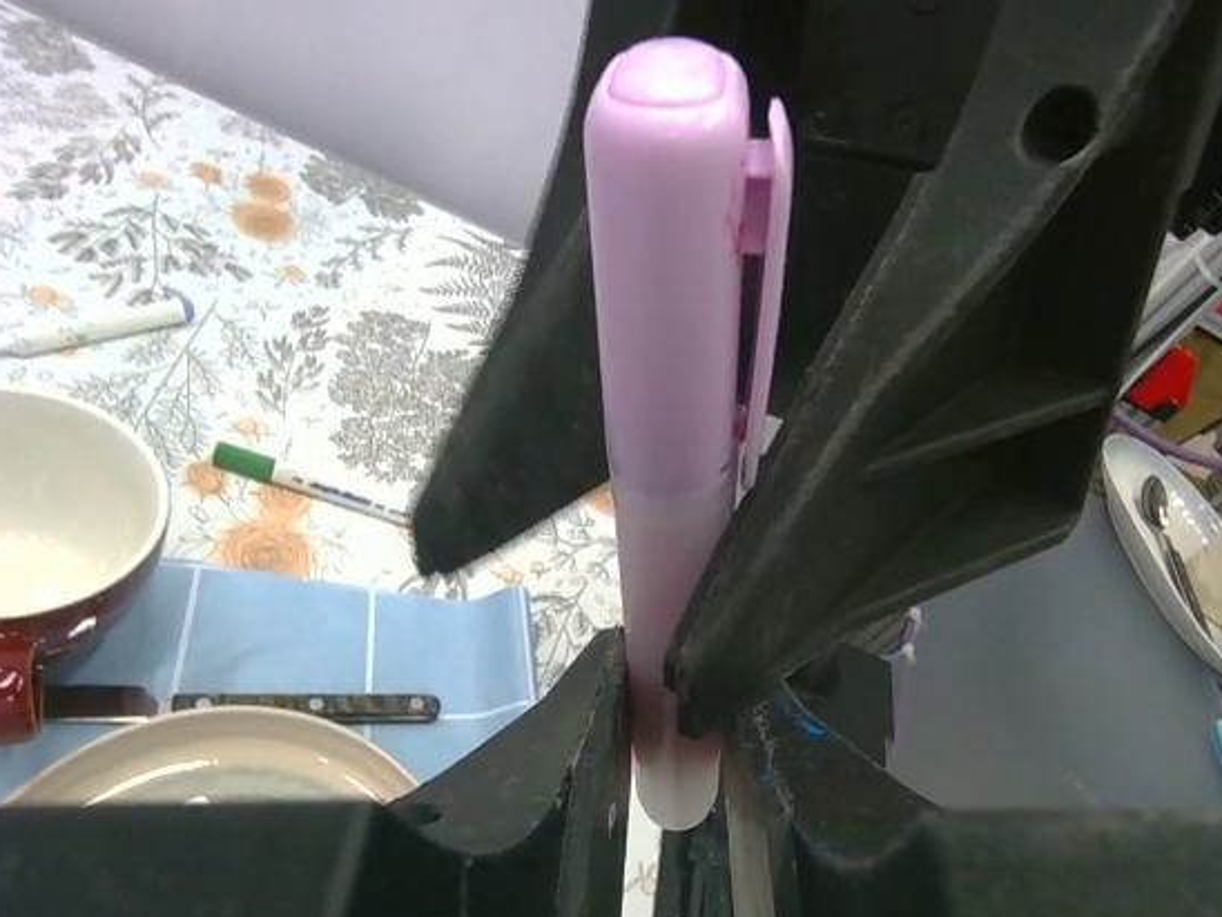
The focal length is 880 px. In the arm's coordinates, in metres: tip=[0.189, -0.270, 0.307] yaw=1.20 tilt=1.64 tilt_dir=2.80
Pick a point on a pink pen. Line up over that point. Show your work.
Pink pen: pixel (690, 199)
Where the gripper would land: (676, 649)
Gap right in the picture ~ -0.035 m
Gap up in the picture ~ -0.020 m, ignoring height (the point only appears above the landing spot because of the viewpoint)
Picture right, in the arm's axes = (cos(yaw), sin(yaw)) = (cos(1.20), sin(1.20)) = (0.362, 0.932)
Picture up, in the arm's axes = (-sin(yaw), cos(yaw)) = (-0.932, 0.362)
Move = gap right * picture right + gap up * picture up = -0.035 * (0.362, 0.932) + (-0.020) * (-0.932, 0.362) = (0.006, -0.040) m
Goal = tip + move = (0.189, -0.270) + (0.006, -0.040) = (0.195, -0.310) m
Distance to move = sqrt(0.006**2 + (-0.040)**2) = 0.040 m
Already lined up (within 0.02 m)? 0.040 >= 0.02, so no
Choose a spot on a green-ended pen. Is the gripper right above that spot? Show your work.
Green-ended pen: pixel (244, 462)
Where the gripper would land: (676, 649)
Gap right in the picture ~ -0.134 m
Gap up in the picture ~ 0.257 m
Picture right, in the arm's axes = (cos(yaw), sin(yaw)) = (cos(1.20), sin(1.20)) = (0.362, 0.932)
Picture up, in the arm's axes = (-sin(yaw), cos(yaw)) = (-0.932, 0.362)
Move = gap right * picture right + gap up * picture up = -0.134 * (0.362, 0.932) + 0.257 * (-0.932, 0.362) = (-0.288, -0.032) m
Goal = tip + move = (0.189, -0.270) + (-0.288, -0.032) = (-0.099, -0.302) m
Distance to move = sqrt((-0.288)**2 + (-0.032)**2) = 0.290 m
Lined up (within 0.02 m)? 0.290 >= 0.02, so no
